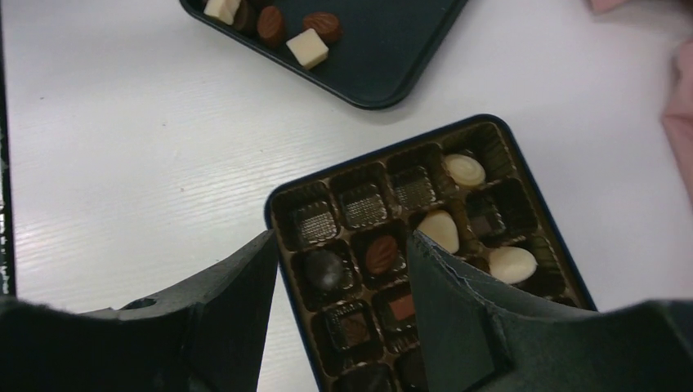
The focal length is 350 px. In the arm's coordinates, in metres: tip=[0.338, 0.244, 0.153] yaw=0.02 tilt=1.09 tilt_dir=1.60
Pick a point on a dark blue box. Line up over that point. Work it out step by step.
Dark blue box: at (377, 156)
Spot straight below the gripper: (345, 249)
Offset right in the picture ≈ 0.022 m
Offset up in the picture ≈ 0.064 m
Picture right, in the arm's axes = (cos(yaw), sin(yaw)) = (cos(0.02), sin(0.02)) = (1.000, 0.020)
Picture up, in the arm's axes = (-sin(yaw), cos(yaw)) = (-0.020, 1.000)
Move = offset right · picture right + offset up · picture up = 0.022 · (1.000, 0.020) + 0.064 · (-0.020, 1.000) = (0.021, 0.064) m
Goal = tip + move = (0.338, 0.244) + (0.021, 0.064) = (0.359, 0.308) m
Distance to move = √(0.021² + 0.064²) = 0.067 m
Lined up to begin with (within 0.02 m)? 0.067 ≥ 0.02, so no
